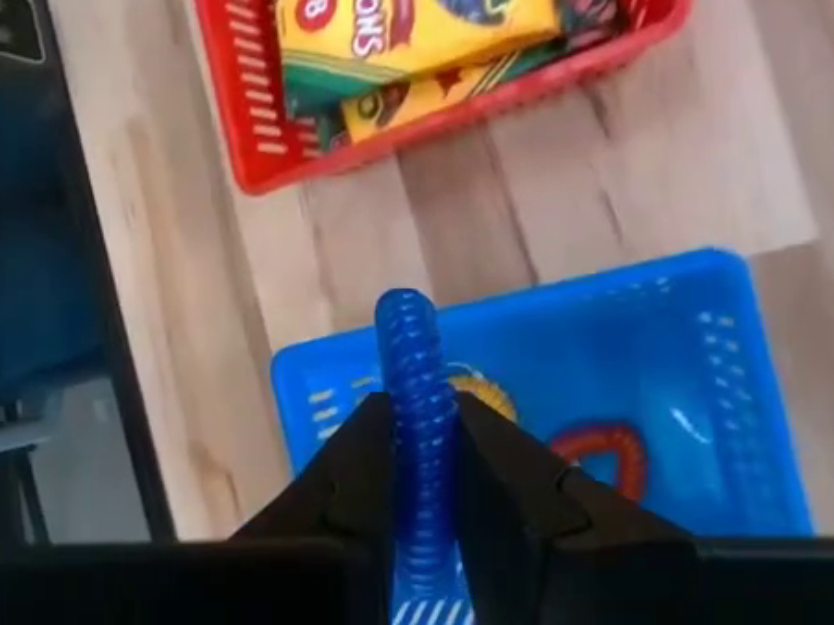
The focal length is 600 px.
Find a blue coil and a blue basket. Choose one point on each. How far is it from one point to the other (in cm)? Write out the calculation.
Blue coil: pixel (418, 387), depth ≈ 9.9 cm
Blue basket: pixel (627, 344), depth ≈ 21.6 cm
Difference in the image plane ≈ 8.5 cm
Depth difference = 21.6 - 9.9 = 11.7 cm
Total distance = √(difference in the image plane² + depth difference²) = √(8.5² + 11.7²) = 14.5 cm
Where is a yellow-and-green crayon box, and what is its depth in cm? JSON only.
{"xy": [372, 32], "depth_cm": 20.9}
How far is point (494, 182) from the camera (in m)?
0.236
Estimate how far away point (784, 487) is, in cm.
15.1
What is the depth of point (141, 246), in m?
0.327
